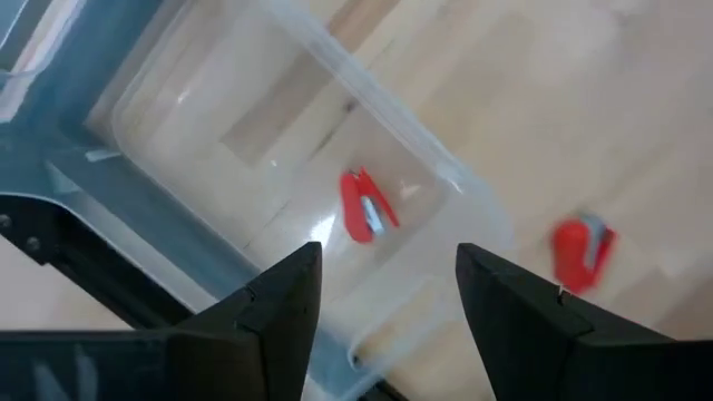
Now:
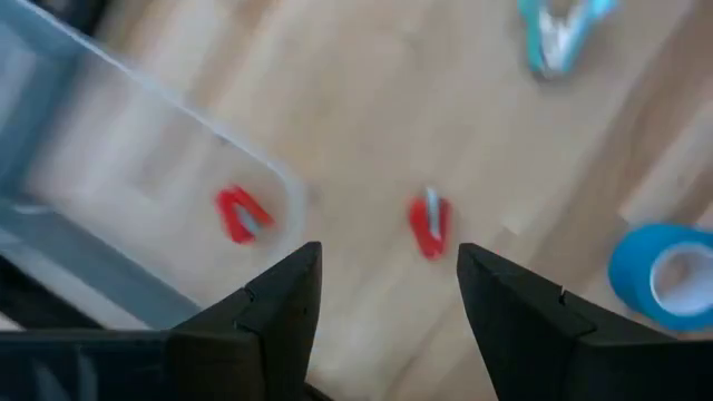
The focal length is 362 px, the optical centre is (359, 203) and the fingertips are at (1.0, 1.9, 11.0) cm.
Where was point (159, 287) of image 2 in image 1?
[245, 269]
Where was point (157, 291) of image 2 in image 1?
[242, 272]
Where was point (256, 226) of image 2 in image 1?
[380, 224]
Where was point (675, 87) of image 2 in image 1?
out of view
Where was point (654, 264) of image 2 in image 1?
out of view
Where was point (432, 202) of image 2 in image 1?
[593, 228]
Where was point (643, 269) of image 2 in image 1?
out of view
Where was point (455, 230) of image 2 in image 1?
[613, 263]
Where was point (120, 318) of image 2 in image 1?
[199, 297]
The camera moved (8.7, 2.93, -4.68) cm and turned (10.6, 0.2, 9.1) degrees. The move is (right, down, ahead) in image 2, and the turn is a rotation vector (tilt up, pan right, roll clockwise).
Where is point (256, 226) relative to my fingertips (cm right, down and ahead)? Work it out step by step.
In image 1: (380, 224)
Lens distortion: small
Without the rotation = (380, 224) rotated by (-10.6, -0.2, -9.1) degrees = (388, 289)
Disparity in x = 388 - 256 = 132 px
Pixels from centre = 388 - 359 = 29 px
Depth = (focal length * move right - pixels from centre * move ahead) / disparity = (362 * 8.7 - 29 * (-4.68)) / 132 = (3149.4 - (-135.72)) / 132 = 3285.12 / 132 = 24.9 cm
Right of the camera = (x - centre x) * depth / focal length = (256 - 359) * 24.9 / 362 = -7.1 cm
Down from the camera = (y - centre y) * depth / focal length = (226 - 203) * 24.9 / 362 = 1.6 cm
Offset = (right, down, depth) - fingertips = (-7.1, 1.6, 24.9) - (1.0, 1.9, 11.0) = (-8.1, -0.3, 13.9) cm
Between the fingers? no
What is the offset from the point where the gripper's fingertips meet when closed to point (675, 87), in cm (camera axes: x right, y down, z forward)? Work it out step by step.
In image 1: out of view, so can't triangulate
Estimated depth: about 22.9 cm
Right of the camera: about 20.3 cm
Down from the camera: about -7.5 cm
Offset = (right, down, depth) - fingertips = (20.3, -7.5, 22.9) - (1.0, 1.9, 11.0) = (19.3, -9.4, 11.9) cm
Between the fingers? no
